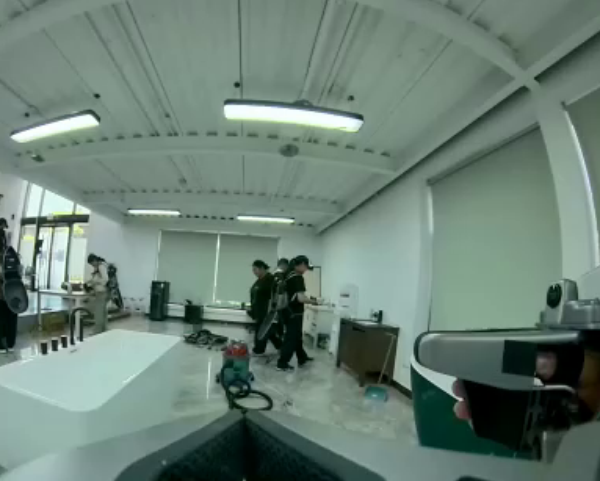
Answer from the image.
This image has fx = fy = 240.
### For my depth test, please say which of point (422,278) and point (376,246) is the farther object.
A: point (422,278) B: point (376,246)
B

### If I drew a straight line from point (229,376) to point (110,118), how long would it be?
A: 3.36 metres B: 7.07 metres
A

### Based on this photo, what's the distance between point (198,343) and point (422,278)?
A: 3.70 metres B: 1.92 metres C: 1.00 metres
A

### camera to point (229,376) distance pls
A: 2.21 metres B: 4.49 metres
A

### What is the distance between point (376,246) and point (58,353), measured point to point?
A: 4.28 metres B: 2.47 metres C: 1.43 metres
A

### For this image, determine the depth of point (198,343).
A: 1.96 metres B: 3.67 metres C: 0.56 metres D: 1.05 metres
B

### What distance separates point (246,108) from the camera?
A: 0.42 metres B: 0.71 metres C: 1.19 metres D: 1.99 metres
D

